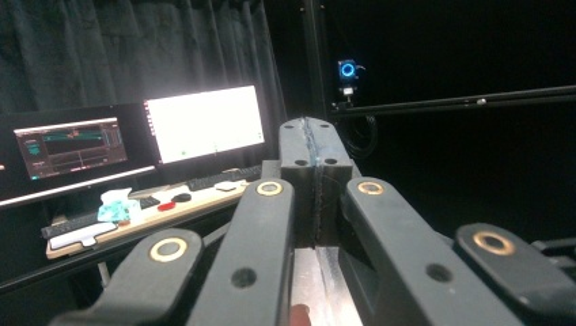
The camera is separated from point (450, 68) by 104 cm.
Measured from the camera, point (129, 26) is 171 cm away.
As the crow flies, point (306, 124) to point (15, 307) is 183 cm.
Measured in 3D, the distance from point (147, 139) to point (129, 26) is 75 cm.
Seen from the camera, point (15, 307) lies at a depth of 131 cm.
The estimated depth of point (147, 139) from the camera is 146 cm.
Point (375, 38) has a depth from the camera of 123 cm.
